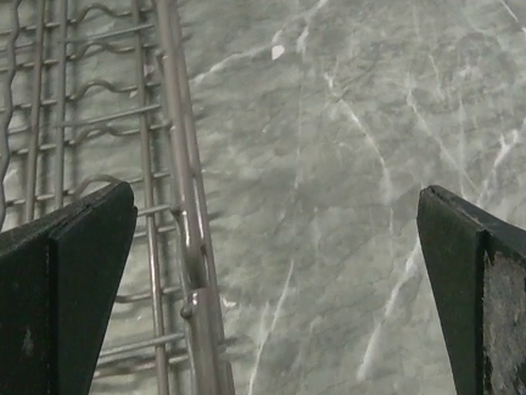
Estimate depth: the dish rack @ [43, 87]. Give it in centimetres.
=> ~27.0 centimetres
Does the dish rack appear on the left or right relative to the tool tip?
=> Left
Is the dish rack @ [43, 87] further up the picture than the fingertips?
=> Yes
